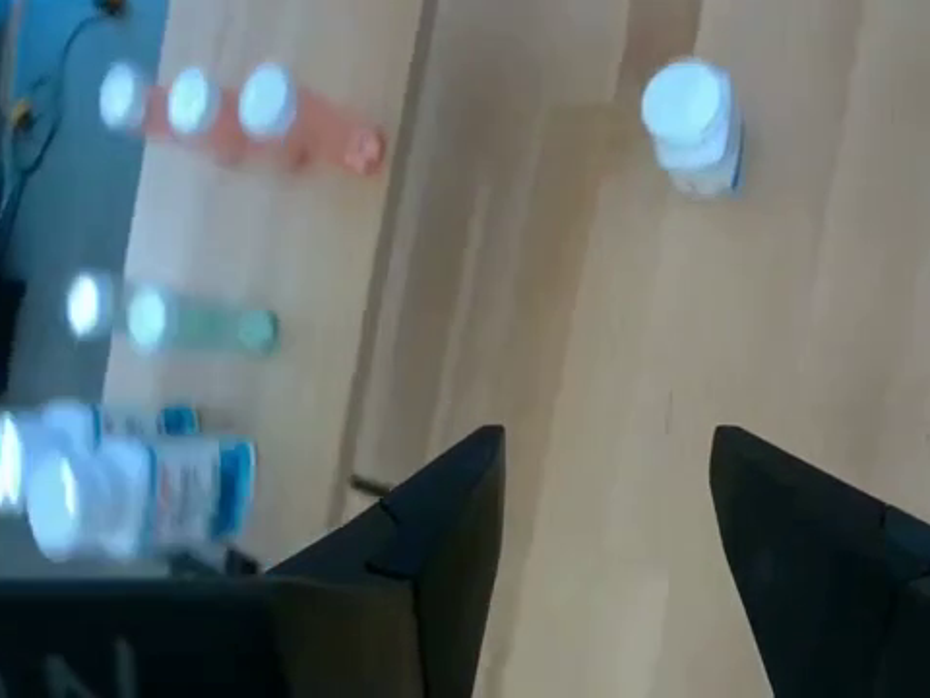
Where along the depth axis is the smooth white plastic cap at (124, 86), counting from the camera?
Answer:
29cm
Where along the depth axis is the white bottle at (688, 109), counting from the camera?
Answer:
30cm
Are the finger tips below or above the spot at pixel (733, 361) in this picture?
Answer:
below
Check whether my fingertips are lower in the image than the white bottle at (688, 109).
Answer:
yes
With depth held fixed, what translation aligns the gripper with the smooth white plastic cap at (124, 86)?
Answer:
left by 21cm, then up by 7cm
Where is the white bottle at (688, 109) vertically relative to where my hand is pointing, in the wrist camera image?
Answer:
up by 6cm
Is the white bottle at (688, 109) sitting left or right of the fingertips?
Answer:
right
